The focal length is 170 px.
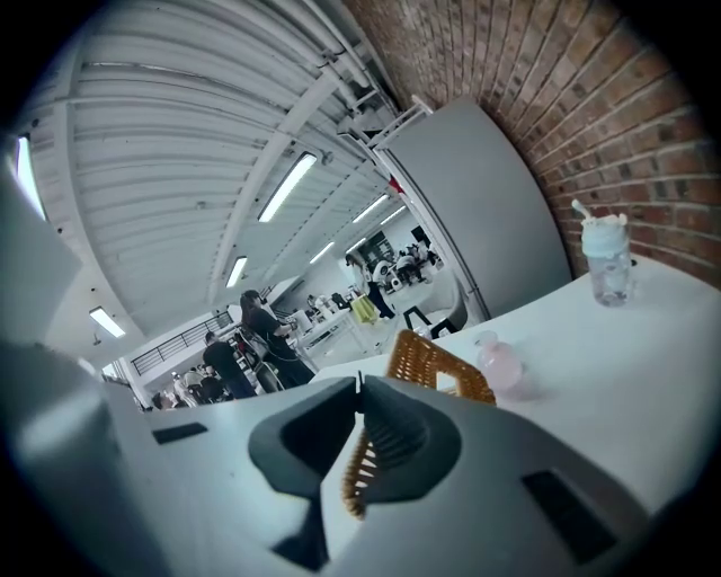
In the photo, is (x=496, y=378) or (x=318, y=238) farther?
(x=318, y=238)

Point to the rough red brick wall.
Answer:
(586, 101)

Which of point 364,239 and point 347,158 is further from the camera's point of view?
point 364,239

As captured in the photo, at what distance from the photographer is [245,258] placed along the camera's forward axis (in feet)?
9.16

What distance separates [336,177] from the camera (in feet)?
9.69

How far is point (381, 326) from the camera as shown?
3.37 m

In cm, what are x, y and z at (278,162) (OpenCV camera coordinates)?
(-111.7, -173.7, 183.5)

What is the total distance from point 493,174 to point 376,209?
12.961 feet

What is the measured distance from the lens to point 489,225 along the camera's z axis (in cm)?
63.6

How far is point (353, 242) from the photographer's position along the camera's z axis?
4.58 metres

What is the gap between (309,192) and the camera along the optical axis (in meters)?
2.90

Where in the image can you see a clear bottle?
(608, 265)

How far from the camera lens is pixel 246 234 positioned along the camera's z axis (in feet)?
9.19

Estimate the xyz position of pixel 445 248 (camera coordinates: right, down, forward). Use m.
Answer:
(0.393, -0.205, 0.744)

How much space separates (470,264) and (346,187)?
352.8cm

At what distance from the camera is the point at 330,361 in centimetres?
309.0

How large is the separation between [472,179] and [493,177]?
0.10 meters

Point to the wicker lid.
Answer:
[442, 363]

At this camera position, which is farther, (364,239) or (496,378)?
(364,239)

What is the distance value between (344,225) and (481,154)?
395.9 cm
